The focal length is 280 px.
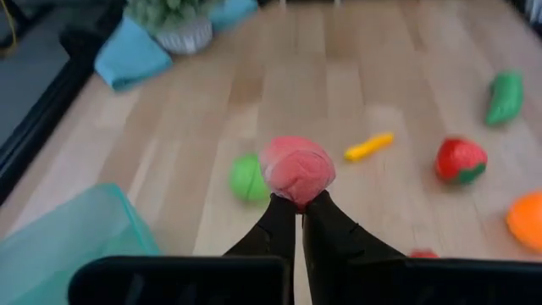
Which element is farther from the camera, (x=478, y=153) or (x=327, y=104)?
(x=327, y=104)

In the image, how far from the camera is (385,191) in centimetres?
28.8

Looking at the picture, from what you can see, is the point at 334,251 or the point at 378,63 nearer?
the point at 334,251

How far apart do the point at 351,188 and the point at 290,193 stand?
21.5 cm

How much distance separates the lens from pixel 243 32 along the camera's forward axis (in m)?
0.49

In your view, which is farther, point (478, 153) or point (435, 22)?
point (435, 22)

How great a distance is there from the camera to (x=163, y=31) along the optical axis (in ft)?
1.32

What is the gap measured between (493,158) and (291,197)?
31.9 centimetres

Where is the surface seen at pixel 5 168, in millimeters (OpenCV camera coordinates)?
(-321, 15, 325)

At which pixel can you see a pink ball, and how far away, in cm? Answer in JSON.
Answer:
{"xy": [295, 168], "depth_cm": 9.8}

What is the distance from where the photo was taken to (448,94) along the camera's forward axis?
0.36 meters

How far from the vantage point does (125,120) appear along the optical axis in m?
0.38

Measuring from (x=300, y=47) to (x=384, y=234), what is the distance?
1.062 ft

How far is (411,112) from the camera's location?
13.83 inches

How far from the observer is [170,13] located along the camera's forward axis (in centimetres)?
38.4

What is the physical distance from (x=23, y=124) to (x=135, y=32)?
230 mm

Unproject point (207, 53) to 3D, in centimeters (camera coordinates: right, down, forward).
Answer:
(-11.2, -17.1, 45.9)

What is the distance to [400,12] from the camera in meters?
0.49
